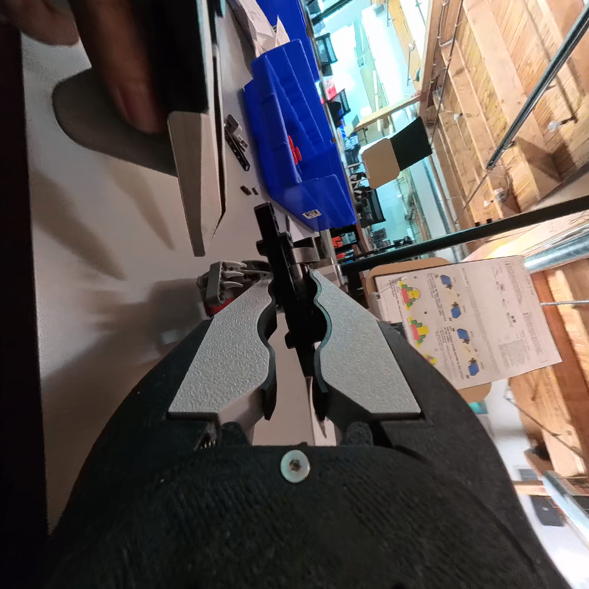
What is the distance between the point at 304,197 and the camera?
0.398 m

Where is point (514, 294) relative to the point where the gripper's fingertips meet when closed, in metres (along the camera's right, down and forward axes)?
(0.556, 0.015, 0.472)

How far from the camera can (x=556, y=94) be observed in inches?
124.00

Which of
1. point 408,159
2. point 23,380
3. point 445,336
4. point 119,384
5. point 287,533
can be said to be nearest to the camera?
point 287,533

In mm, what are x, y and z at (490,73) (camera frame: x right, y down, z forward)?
(3027, -3415, 3818)

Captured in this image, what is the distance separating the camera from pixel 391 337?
87mm

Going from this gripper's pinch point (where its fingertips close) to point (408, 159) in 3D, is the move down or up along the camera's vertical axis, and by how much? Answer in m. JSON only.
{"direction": "up", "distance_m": 0.966}

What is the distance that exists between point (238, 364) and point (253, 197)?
11.51 inches

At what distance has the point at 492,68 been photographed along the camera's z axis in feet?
12.527

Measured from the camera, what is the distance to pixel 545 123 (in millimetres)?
3472

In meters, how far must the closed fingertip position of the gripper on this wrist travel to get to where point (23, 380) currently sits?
0.126

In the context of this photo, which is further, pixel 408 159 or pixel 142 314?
pixel 408 159

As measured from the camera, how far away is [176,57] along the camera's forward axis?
0.082 m

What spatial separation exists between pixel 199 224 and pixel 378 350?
0.097 meters

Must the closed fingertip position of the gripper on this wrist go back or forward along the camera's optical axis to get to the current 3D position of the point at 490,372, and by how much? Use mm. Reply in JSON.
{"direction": "forward", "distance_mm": 410}

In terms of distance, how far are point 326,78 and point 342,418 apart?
6.354 m

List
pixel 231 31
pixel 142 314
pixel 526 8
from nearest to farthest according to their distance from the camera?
pixel 142 314 < pixel 231 31 < pixel 526 8

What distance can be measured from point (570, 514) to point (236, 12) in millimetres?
6812

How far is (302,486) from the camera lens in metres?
0.047

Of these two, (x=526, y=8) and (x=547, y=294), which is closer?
(x=526, y=8)

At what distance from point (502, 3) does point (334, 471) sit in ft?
20.511

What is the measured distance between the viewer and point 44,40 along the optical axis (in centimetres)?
10.2

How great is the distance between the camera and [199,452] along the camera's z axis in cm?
5.2

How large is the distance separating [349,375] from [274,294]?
58 millimetres

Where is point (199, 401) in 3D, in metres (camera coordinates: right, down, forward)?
(-0.025, 0.028, 0.066)

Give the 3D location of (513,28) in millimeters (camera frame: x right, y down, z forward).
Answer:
(3102, -3762, 3497)

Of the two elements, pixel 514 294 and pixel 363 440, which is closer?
pixel 363 440
